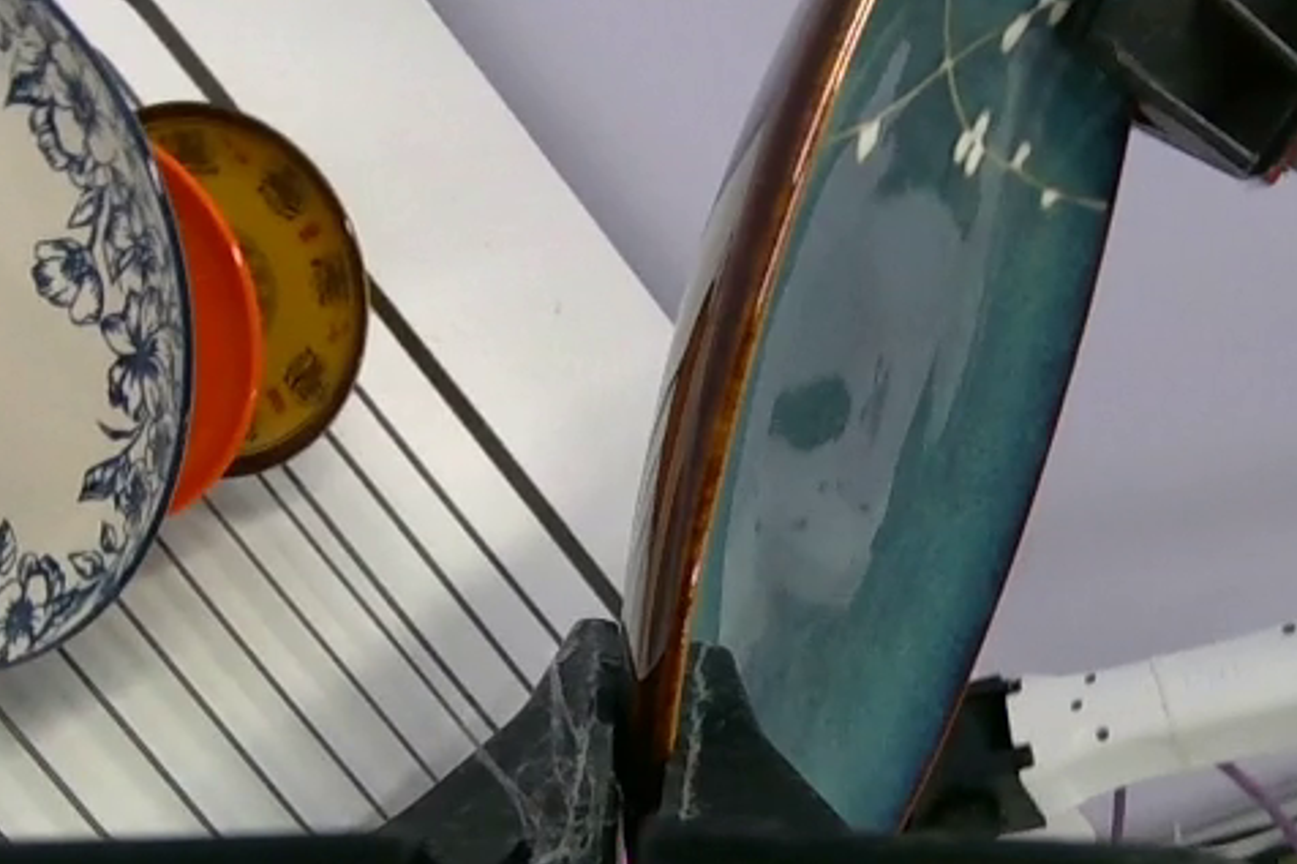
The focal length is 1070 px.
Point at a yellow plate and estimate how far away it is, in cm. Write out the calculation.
Pixel: (287, 219)
Endpoints: (232, 112), (314, 440)
Size in the image = √((314 − 232)² + (440 − 112)²) = 338 px
Actual size ≈ 13.2 cm
Depth = focal length × actual size / size in the image = 1070 × 13.2 / 338 = 41.8 cm
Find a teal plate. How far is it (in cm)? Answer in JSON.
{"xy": [886, 306], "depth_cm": 17.5}
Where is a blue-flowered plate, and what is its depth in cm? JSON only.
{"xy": [9, 292], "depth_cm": 29.6}
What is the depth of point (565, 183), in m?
0.855
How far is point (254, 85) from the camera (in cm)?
64.4
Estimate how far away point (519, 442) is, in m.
0.655
